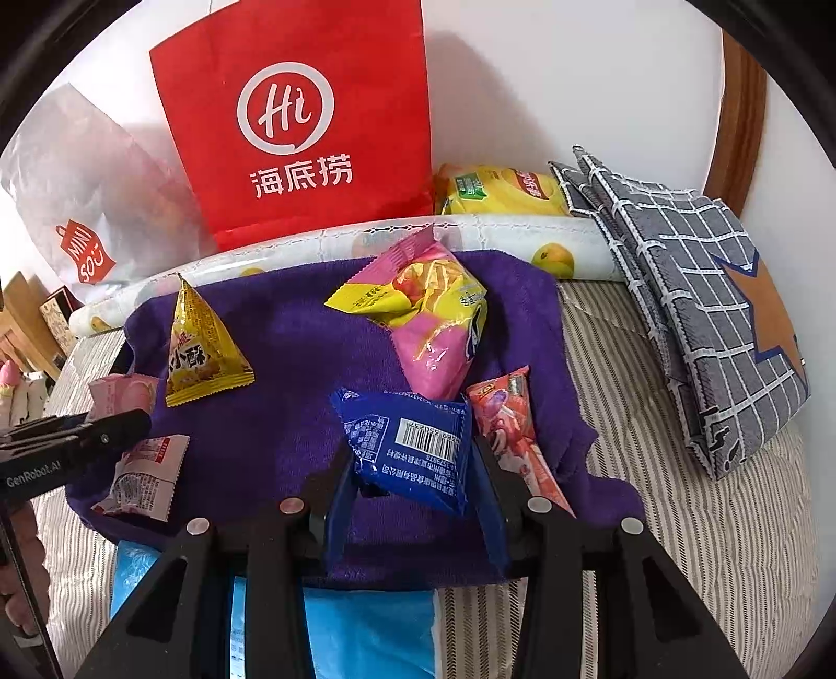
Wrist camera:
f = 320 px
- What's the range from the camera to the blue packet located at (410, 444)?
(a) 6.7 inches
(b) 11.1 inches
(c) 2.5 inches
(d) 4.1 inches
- d
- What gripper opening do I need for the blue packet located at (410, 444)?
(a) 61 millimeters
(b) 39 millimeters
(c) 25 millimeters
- b
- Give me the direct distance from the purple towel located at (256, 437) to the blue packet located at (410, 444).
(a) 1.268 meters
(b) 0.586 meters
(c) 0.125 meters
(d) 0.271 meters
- c
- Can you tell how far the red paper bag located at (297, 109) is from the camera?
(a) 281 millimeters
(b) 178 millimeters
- b
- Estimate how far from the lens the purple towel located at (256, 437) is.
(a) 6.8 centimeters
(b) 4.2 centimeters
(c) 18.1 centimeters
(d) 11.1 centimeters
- c
